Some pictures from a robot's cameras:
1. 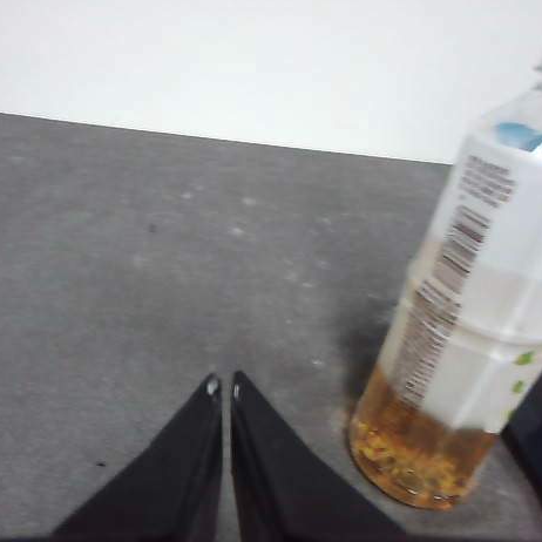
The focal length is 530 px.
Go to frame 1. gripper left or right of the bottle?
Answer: Left.
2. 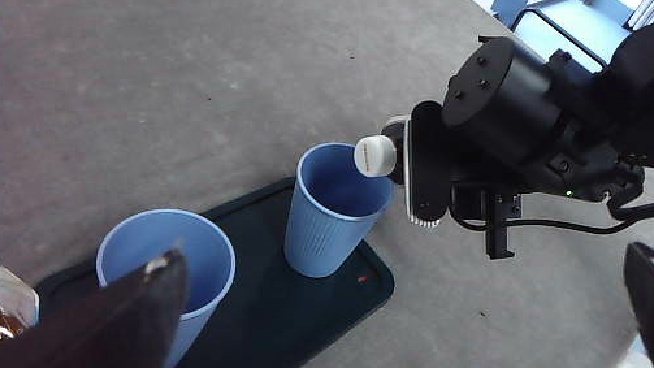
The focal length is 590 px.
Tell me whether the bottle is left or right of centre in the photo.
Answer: Left.
